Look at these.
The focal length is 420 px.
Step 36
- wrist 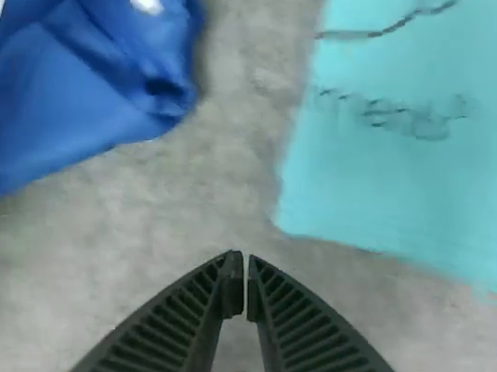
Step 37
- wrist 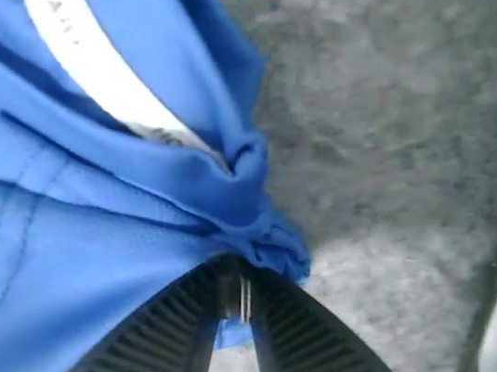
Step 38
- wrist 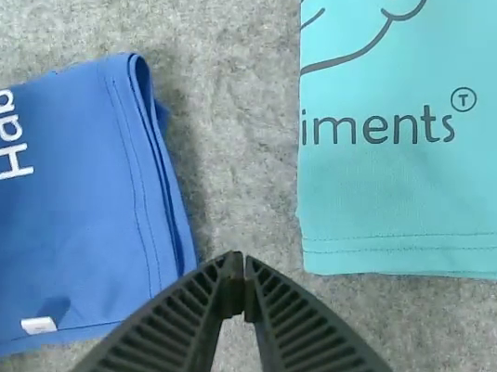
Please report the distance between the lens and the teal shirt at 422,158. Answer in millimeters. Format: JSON {"result_mm": 191}
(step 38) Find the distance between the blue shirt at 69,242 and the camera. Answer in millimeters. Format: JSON {"result_mm": 249}
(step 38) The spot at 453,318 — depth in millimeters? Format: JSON {"result_mm": 232}
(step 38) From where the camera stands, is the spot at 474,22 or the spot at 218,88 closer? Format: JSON {"result": "spot at 474,22"}
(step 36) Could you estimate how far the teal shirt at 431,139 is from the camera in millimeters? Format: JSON {"result_mm": 199}
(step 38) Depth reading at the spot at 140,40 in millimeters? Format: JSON {"result_mm": 273}
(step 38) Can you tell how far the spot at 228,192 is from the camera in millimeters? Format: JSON {"result_mm": 255}
